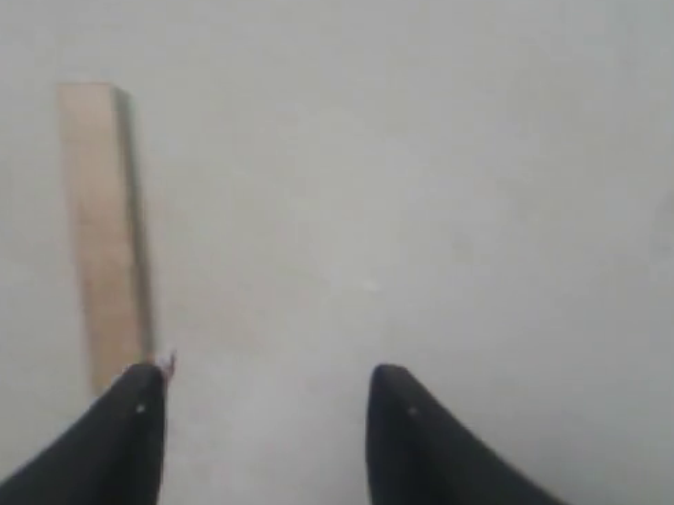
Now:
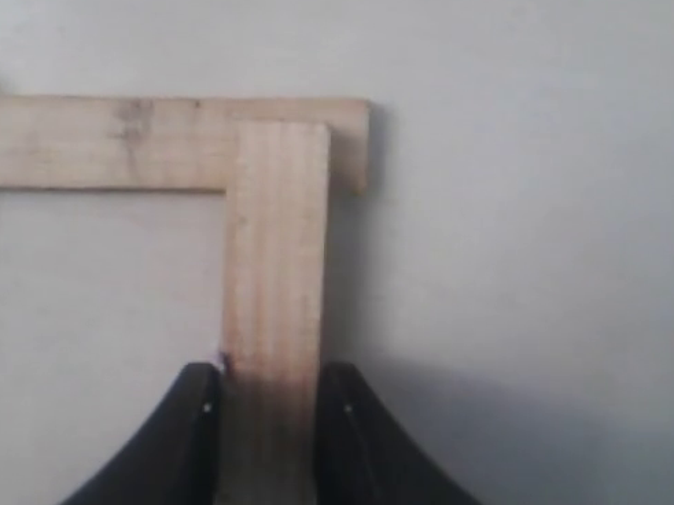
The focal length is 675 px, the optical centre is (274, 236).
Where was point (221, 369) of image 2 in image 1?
on the gripper
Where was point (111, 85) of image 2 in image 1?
out of view
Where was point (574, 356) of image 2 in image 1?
[35, 240]
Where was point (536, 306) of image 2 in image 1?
[20, 204]
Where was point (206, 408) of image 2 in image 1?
on the gripper
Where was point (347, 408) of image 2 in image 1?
on the gripper
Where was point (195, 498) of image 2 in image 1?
on the gripper
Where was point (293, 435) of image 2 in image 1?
on the gripper
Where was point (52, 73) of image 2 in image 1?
out of view
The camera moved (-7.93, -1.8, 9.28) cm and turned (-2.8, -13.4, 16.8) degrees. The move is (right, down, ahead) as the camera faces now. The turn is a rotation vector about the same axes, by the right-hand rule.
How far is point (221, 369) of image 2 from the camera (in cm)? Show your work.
Same point in image 1: it moves with the camera, so can't triangulate
Estimated depth ≈ 11.0 cm
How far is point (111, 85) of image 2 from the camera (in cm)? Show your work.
Same point in image 1: out of view, so can't triangulate
Estimated depth ≈ 13.1 cm
